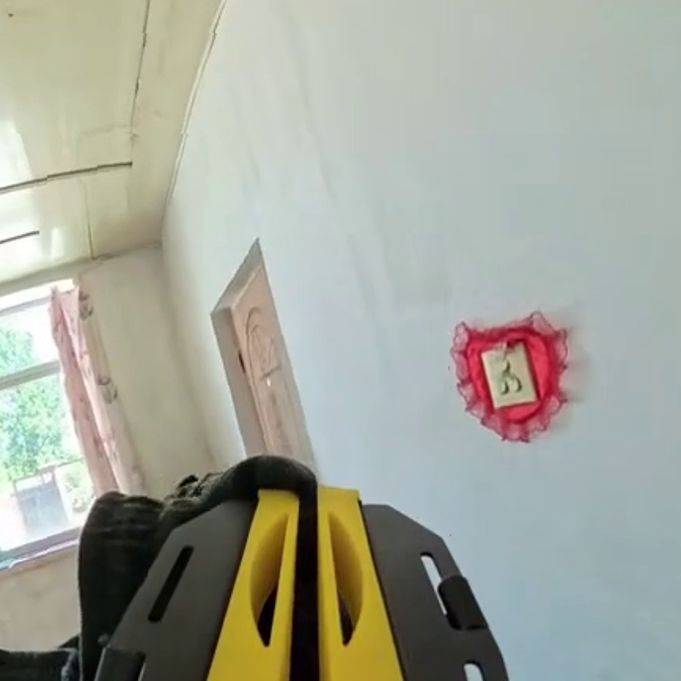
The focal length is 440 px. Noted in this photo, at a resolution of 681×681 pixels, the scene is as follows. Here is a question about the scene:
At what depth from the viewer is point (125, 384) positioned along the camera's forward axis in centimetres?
356.9

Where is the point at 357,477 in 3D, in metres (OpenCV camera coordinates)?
(0.061, 0.446, 1.410)

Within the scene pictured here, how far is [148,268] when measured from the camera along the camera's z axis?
152.59 inches

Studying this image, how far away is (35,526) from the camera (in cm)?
308.7

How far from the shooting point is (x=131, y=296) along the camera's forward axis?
376.0cm

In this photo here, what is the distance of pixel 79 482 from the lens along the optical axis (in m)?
3.341

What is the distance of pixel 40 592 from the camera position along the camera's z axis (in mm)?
2753

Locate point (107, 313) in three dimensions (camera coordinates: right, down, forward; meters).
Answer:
(-2.020, -0.345, 3.646)

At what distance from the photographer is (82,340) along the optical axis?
3440mm

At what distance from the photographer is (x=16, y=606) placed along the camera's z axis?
2.624m

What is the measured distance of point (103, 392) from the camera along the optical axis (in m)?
3.417

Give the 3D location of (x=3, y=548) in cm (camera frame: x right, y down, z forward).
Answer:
(-306.5, 162.2, 291.4)
